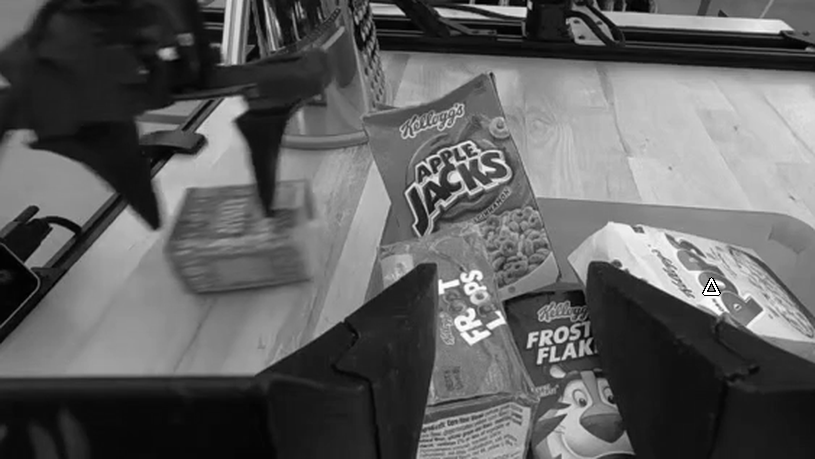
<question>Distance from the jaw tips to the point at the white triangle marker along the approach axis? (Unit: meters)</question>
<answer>The point at the white triangle marker lies ahead of the gripper tips, along the gripper axis, by 0.106 m.</answer>
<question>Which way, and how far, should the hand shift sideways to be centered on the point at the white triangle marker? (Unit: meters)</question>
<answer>Taken left-right from the claw, the point at the white triangle marker is located 0.111 m to the right.</answer>
